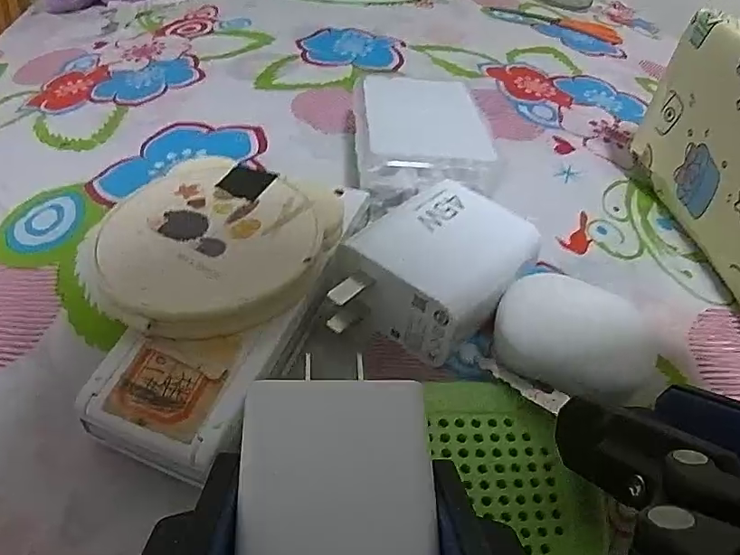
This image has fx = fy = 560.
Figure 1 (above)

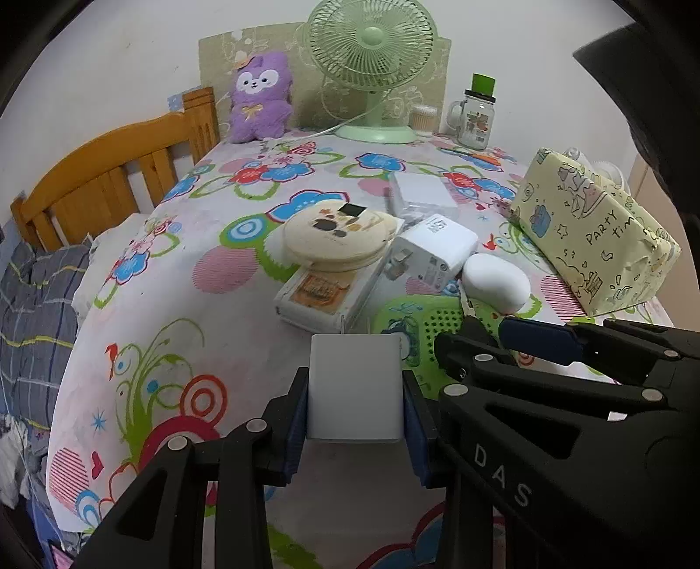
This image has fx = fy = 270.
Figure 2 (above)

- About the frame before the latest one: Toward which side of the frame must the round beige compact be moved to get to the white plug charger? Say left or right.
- Right
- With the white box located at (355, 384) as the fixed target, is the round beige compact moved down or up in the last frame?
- Down
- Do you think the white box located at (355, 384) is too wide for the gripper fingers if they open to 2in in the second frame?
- No
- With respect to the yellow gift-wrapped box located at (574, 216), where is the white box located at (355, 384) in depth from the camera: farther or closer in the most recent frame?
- Closer
